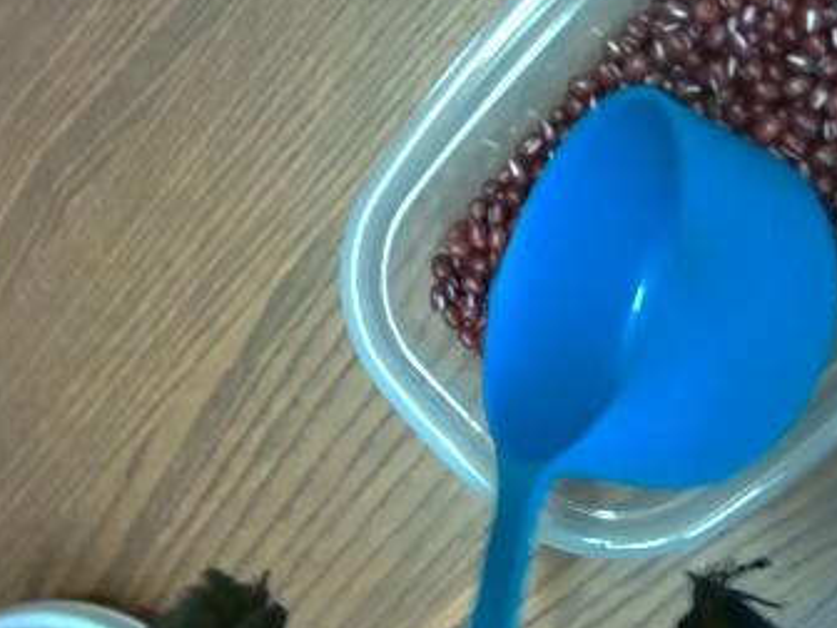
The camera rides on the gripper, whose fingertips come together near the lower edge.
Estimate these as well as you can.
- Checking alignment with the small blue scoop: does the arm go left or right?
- right
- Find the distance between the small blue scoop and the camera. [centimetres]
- 15.4 centimeters
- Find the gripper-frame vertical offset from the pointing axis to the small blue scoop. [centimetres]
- up: 0.5 centimeters
